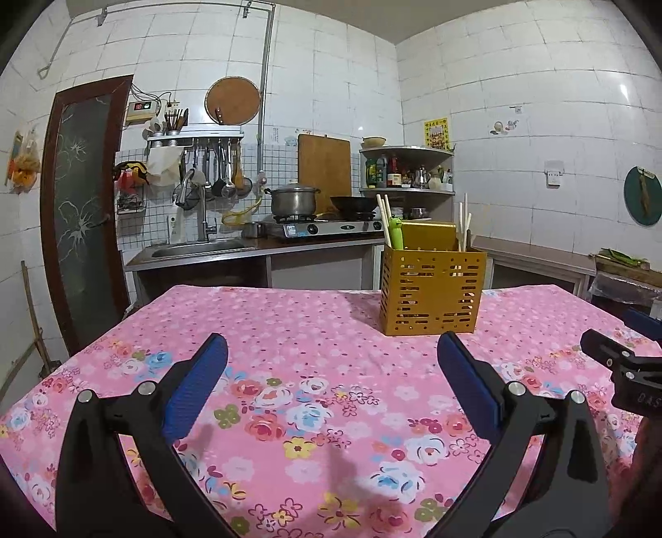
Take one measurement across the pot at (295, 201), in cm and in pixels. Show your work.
Real size ≈ 16.7 cm
Edge pixels: (291, 183), (293, 215)
Apparent size = sqrt((293 - 291)^2 + (215 - 183)^2) = 32 px
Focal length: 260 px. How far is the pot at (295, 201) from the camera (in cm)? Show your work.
Depth = focal length * real size / apparent size = 260 * 16.7 / 32 = 135.7 cm
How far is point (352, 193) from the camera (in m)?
1.942
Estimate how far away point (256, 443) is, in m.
0.167
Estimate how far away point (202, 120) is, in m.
1.252
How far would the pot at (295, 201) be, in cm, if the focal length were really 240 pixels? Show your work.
Depth = focal length * real size / apparent size = 240 * 16.7 / 32 = 125.2 cm
